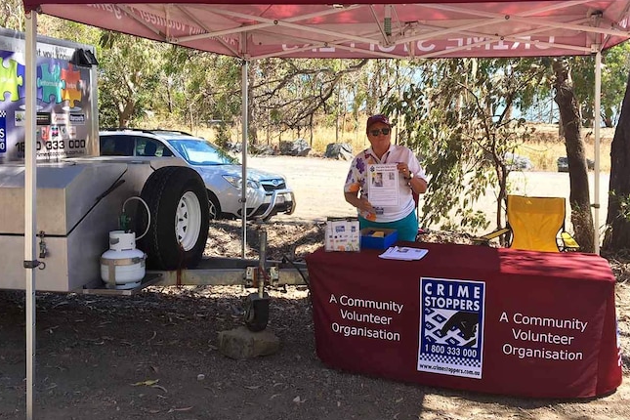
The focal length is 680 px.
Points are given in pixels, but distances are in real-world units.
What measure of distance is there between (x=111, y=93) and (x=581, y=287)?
2029 centimetres

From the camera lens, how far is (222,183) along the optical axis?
31.5ft

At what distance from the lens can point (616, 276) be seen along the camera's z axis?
655 centimetres

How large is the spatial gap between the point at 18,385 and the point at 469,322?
2835 millimetres

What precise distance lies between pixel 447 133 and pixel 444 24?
2.81 metres

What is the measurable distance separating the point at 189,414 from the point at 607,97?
12443 millimetres

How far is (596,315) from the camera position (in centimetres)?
378

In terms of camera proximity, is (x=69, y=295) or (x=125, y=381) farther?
(x=69, y=295)

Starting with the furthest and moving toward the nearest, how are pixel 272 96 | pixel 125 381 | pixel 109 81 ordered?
pixel 109 81 > pixel 272 96 > pixel 125 381

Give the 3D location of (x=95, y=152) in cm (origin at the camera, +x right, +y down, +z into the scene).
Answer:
(-186, -49, 583)

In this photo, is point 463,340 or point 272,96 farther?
point 272,96

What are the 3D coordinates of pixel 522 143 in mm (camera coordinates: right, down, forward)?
(2618, -845, 8413)

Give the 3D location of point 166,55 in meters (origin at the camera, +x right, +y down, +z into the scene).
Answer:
(-3.63, -3.79, 16.66)

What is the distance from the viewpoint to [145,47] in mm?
18376

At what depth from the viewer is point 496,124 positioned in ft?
26.6

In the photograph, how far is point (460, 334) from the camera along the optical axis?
13.1 ft

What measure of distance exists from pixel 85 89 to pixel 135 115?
17760 millimetres

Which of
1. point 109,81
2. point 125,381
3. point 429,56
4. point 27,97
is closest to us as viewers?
point 27,97

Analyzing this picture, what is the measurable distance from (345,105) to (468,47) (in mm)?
8095

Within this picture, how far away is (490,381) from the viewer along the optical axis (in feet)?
13.1

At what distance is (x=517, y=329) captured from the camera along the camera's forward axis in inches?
153

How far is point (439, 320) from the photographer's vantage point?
4008mm

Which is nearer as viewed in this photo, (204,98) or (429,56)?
(429,56)
